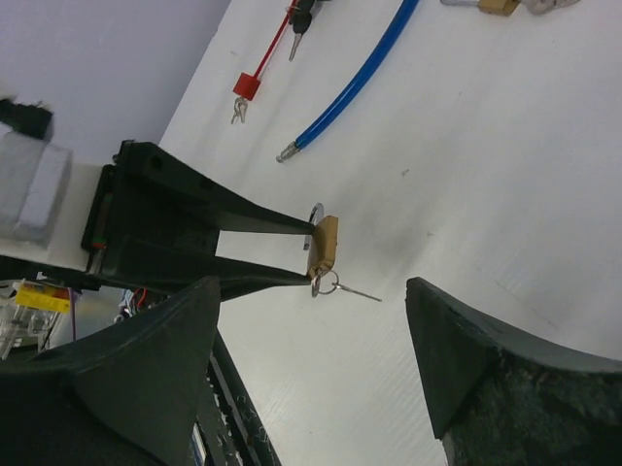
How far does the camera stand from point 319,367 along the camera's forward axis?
0.330 metres

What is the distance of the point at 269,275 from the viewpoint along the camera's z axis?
240 mm

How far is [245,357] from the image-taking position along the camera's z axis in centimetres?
40.2

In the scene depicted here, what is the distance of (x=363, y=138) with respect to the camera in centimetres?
36.3

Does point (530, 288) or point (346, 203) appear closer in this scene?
point (530, 288)

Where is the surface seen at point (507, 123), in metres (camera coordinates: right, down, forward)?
(0.137, -0.081, 0.267)

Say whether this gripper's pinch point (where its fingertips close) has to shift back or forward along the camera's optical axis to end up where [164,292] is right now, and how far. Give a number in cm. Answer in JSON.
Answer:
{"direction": "forward", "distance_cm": 6.8}

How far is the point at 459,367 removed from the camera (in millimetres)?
93

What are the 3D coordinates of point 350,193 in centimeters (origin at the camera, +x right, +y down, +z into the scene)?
(3.3, -4.1, 35.7)

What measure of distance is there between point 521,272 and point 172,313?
0.215 m

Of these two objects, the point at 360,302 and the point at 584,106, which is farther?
the point at 360,302

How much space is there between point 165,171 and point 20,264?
0.145 meters

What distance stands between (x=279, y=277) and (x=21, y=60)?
0.698 m

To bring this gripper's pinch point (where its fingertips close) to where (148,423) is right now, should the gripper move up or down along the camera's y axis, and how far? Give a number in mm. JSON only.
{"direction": "down", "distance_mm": 24}

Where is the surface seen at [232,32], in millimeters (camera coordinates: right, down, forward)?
(-139, -348, 641)

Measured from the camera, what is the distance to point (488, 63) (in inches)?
11.40

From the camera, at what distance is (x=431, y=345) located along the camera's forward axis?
11.5cm

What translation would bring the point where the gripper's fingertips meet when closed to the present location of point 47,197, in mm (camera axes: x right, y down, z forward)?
(-107, -35, 3)

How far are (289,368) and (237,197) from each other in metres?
0.188

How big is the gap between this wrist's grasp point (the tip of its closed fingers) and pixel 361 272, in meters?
0.181

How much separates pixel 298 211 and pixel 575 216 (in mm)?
248

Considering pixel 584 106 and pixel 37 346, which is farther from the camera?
pixel 37 346

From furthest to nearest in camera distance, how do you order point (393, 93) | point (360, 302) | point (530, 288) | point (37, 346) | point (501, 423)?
point (37, 346), point (393, 93), point (360, 302), point (530, 288), point (501, 423)

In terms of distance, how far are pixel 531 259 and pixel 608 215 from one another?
0.047 meters

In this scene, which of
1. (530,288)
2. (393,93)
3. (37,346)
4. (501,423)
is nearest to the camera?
(501,423)

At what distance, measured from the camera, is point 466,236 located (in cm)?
26.8

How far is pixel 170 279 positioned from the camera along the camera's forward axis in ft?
0.684
